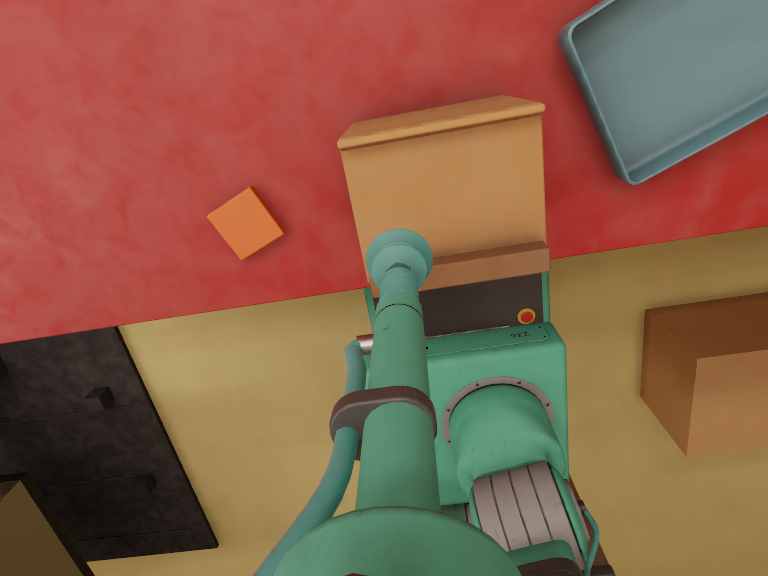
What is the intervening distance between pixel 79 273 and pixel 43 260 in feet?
0.133

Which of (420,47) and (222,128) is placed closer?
(420,47)

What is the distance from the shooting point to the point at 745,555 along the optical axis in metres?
2.043

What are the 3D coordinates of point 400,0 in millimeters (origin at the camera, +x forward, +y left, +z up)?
(424, -15, 259)

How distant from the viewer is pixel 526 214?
1.215 ft

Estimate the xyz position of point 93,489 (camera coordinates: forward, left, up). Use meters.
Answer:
(1.926, 1.189, -0.825)

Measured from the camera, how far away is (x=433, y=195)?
0.366 metres

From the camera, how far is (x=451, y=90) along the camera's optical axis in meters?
0.454

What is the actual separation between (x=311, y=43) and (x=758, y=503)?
243.6cm

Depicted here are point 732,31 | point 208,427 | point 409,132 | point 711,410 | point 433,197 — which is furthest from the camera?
point 208,427

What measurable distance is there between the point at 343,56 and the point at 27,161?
0.348 metres

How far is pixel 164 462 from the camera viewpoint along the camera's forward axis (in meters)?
1.857

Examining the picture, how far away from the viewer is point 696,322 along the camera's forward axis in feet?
4.742

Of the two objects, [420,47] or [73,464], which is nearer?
[420,47]

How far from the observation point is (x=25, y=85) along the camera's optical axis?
460 millimetres

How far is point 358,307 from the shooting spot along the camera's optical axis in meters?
1.584

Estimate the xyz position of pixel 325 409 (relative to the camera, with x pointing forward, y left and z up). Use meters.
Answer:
(1.764, 0.219, -0.456)

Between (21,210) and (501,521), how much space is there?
0.631m

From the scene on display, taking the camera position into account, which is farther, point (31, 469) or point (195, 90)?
point (31, 469)

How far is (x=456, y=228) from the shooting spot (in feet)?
1.234

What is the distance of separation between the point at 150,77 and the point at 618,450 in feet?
6.413

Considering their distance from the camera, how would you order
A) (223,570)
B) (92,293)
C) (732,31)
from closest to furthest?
(732,31)
(92,293)
(223,570)

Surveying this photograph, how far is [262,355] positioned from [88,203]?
121.4cm
